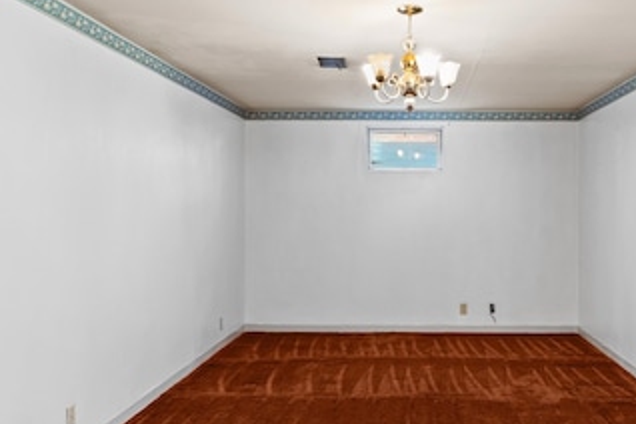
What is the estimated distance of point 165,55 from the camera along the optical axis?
512 cm

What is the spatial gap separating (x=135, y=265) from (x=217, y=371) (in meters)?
1.66

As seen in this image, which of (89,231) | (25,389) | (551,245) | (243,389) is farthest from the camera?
(551,245)

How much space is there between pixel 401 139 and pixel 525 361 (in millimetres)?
2906

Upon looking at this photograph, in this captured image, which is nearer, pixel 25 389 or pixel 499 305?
pixel 25 389

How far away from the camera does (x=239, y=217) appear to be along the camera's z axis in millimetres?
7729

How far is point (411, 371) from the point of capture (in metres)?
6.00

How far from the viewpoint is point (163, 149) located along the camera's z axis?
5.42 m

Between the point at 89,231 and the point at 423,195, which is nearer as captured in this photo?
the point at 89,231

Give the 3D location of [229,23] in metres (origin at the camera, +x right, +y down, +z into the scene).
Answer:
(-0.51, -1.11, 4.14)

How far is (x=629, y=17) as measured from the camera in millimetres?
3771

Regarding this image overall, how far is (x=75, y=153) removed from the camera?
13.1 ft

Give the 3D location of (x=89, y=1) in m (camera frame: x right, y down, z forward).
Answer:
(-1.20, -1.12, 3.79)

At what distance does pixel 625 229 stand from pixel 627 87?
125 cm

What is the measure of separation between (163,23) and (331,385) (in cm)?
306

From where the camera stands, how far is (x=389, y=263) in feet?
25.8

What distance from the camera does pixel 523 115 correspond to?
7.62m

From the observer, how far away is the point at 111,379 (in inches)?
176

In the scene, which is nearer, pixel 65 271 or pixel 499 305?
pixel 65 271

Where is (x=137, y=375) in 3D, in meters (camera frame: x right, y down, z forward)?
(-1.23, 1.13, 4.89)

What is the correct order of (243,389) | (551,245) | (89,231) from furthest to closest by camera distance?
(551,245)
(243,389)
(89,231)

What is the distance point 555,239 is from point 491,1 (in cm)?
468

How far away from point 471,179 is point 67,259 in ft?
16.3
